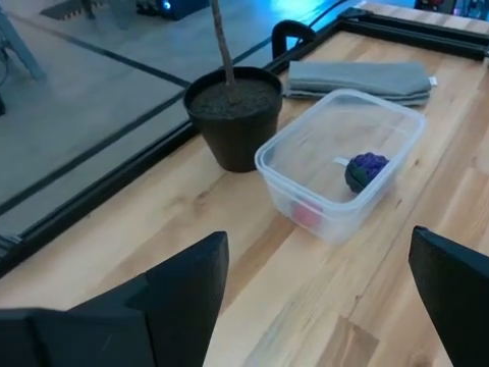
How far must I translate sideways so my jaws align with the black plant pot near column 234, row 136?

0.070 metres left, approximately.

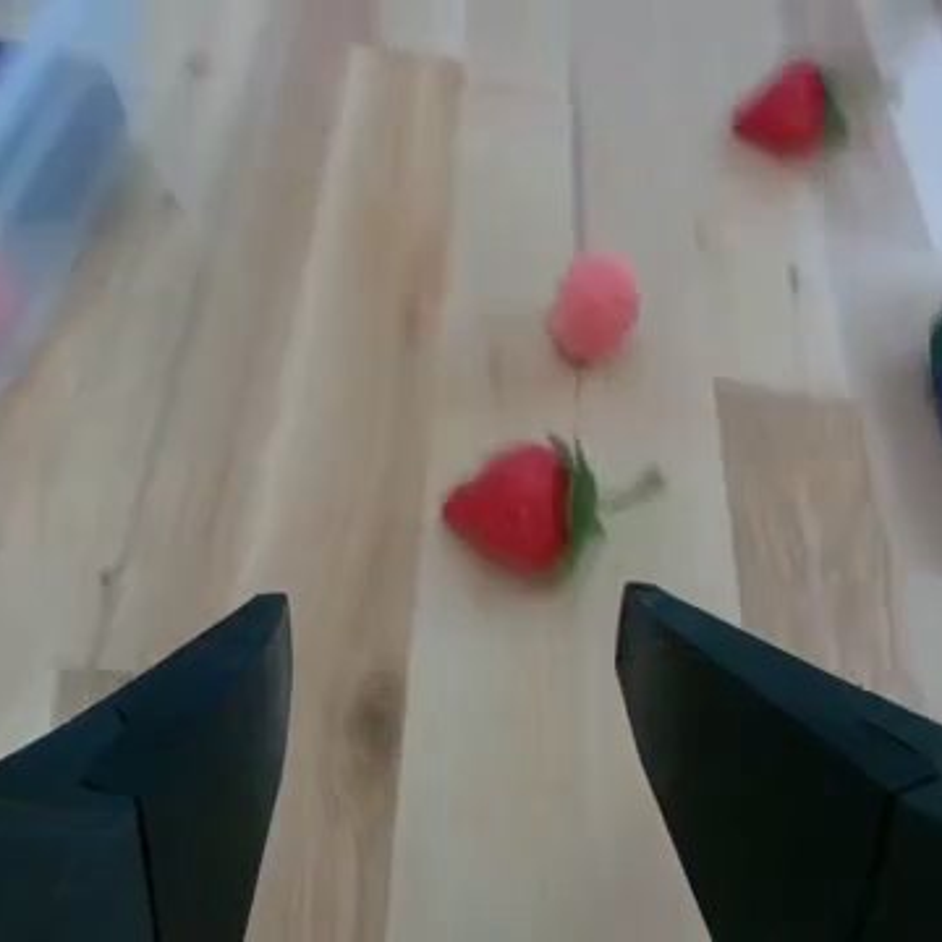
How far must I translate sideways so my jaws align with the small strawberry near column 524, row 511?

0.027 metres right, approximately.

